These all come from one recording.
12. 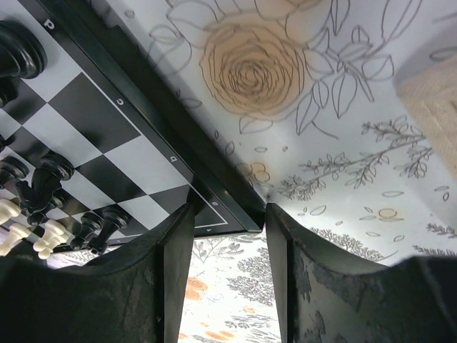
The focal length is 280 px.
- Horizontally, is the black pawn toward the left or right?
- Left
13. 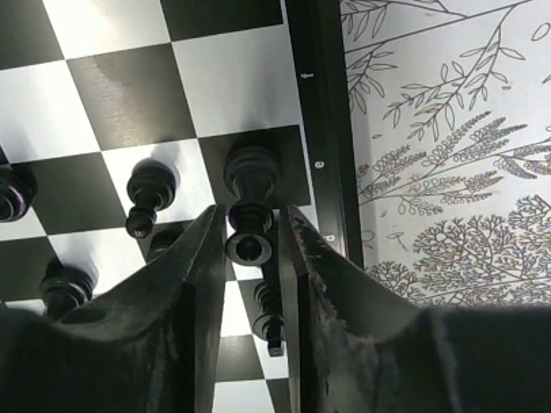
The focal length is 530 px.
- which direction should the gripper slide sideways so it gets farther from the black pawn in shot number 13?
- Right
